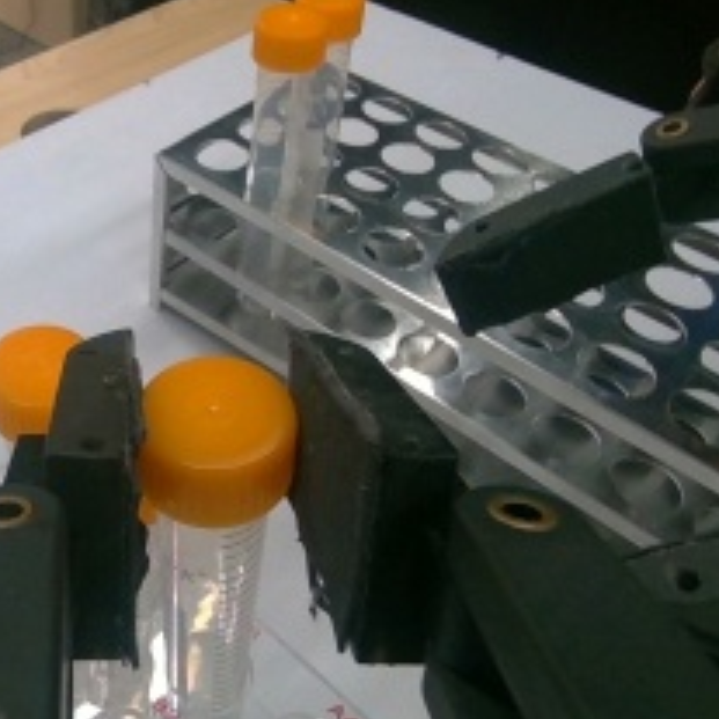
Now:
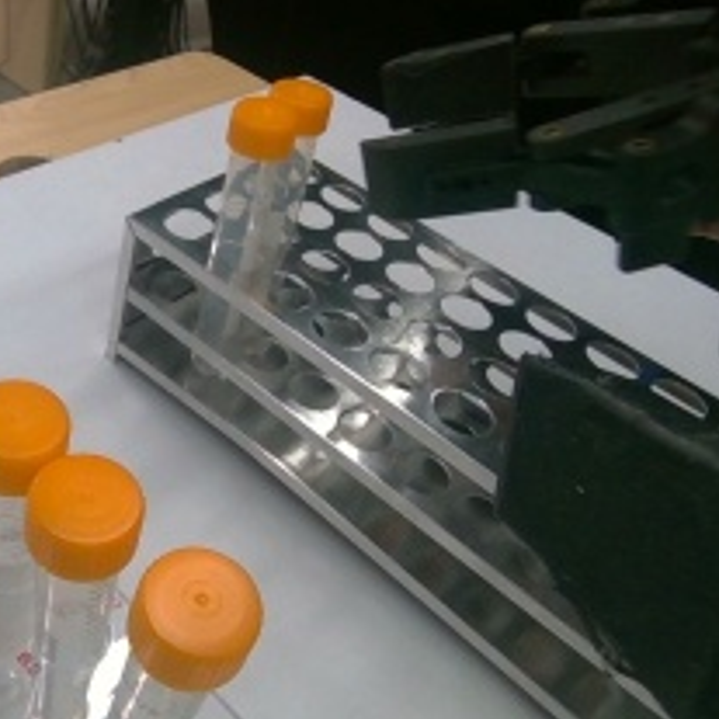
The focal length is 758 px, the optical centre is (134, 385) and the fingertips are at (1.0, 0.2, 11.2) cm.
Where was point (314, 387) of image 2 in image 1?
[371, 315]
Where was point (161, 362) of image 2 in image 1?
[208, 306]
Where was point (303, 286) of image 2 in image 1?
[351, 209]
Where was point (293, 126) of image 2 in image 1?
[323, 32]
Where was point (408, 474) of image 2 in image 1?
[479, 398]
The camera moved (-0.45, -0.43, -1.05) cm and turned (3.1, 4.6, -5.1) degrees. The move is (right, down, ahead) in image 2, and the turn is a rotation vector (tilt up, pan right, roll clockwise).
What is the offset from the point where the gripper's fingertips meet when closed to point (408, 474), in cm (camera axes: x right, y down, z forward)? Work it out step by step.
Match in image 1: (479, 398)
Lens distortion: small
Corrected for the turn = (479, 398) rotated by (-3.1, -4.6, 5.1) degrees = (405, 465)
Parallax in y = 465 - 474 = -9 px, too small to triangulate
Depth by eye ≈ 24.6 cm
Right of the camera = (x - centre x) · depth / focal length = (408 - 134) · 24.6 / 758 = 8.9 cm
Down from the camera = (y - centre y) · depth / focal length = (474 - 385) · 24.6 / 758 = 2.9 cm
From the fingertips = (right, down, depth) - fingertips = (8.9, 2.9, 24.6) - (1.0, 0.2, 11.2) = (7.9, 2.7, 13.4) cm
Between the fingers? no
